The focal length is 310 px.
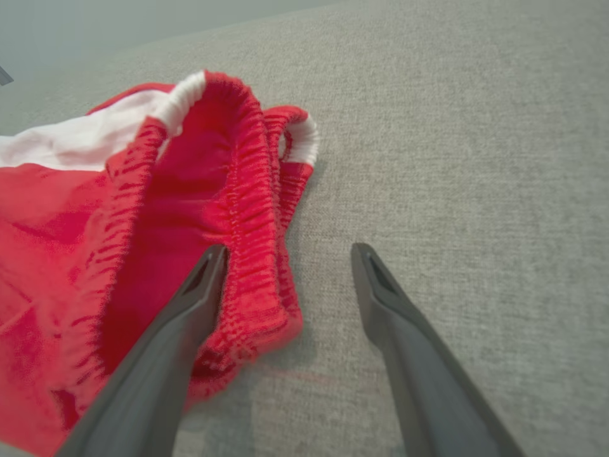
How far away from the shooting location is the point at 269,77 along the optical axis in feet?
0.620

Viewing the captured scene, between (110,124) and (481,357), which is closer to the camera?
(481,357)

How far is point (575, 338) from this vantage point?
0.085 meters

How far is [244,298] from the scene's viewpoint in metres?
0.085

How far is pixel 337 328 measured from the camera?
0.097 m

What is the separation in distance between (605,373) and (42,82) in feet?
1.595

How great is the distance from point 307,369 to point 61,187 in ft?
0.444

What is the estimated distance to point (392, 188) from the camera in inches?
4.80

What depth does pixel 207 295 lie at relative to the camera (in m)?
0.082

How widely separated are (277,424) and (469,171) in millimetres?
107

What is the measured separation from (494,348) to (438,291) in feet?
0.065

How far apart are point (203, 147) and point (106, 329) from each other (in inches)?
2.56

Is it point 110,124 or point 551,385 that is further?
point 110,124

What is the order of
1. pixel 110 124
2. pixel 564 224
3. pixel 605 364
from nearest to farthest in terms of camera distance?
pixel 605 364, pixel 564 224, pixel 110 124

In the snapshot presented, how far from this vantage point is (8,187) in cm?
14.1

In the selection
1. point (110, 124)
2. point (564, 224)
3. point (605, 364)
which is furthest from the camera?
point (110, 124)

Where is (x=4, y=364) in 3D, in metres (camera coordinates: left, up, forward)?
(0.103, -0.047, 0.097)

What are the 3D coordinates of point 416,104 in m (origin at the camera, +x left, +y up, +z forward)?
(-0.050, 0.056, 0.146)

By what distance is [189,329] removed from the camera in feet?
0.244

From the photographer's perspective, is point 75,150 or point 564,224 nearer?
point 564,224

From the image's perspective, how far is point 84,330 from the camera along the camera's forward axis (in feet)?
0.251

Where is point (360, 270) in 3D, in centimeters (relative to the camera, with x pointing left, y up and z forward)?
(-1.6, -1.2, 9.5)

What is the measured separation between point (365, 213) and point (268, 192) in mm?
41
